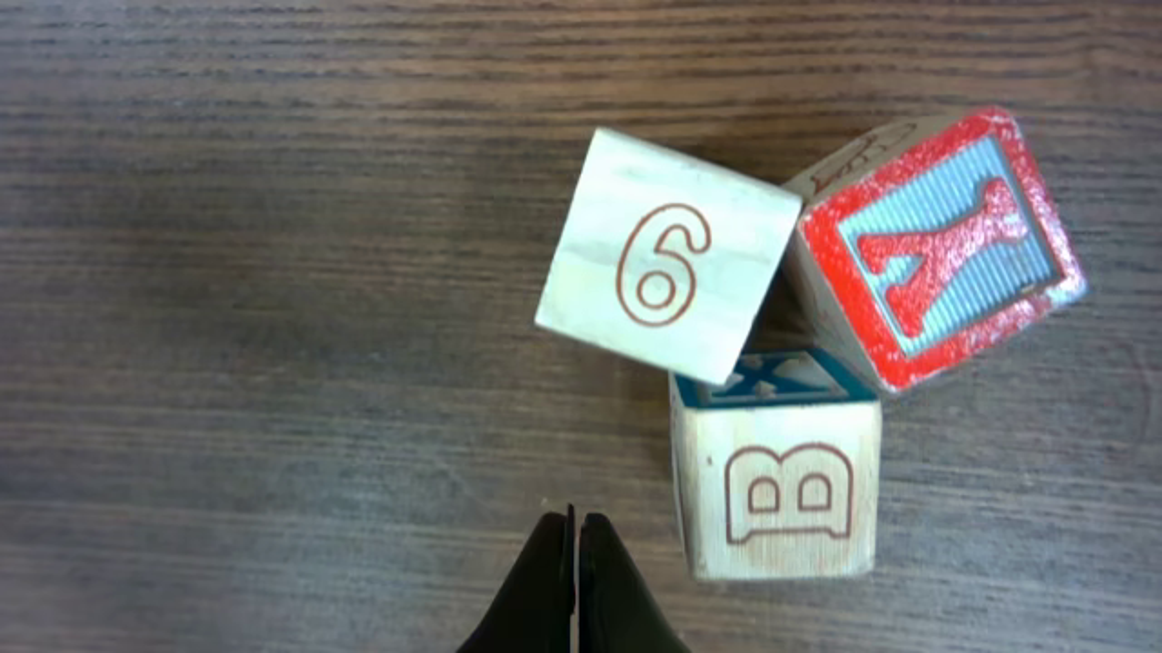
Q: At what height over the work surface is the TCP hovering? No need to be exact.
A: I'd estimate 3 cm.
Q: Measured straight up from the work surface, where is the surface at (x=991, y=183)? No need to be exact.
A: It's 3 cm up.
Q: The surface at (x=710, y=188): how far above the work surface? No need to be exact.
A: Its height is 3 cm.
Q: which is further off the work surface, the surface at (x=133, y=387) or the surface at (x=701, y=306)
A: It's the surface at (x=701, y=306).
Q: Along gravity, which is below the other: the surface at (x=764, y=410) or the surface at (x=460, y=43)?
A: The surface at (x=460, y=43) is lower.
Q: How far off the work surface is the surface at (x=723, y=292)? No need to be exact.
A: It's 3 cm up.
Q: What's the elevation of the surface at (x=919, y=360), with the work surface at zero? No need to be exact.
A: Its height is 3 cm.
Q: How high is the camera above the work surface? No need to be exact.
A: The camera is at 11 cm.
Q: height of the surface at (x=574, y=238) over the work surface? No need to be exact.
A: It's 3 cm up.
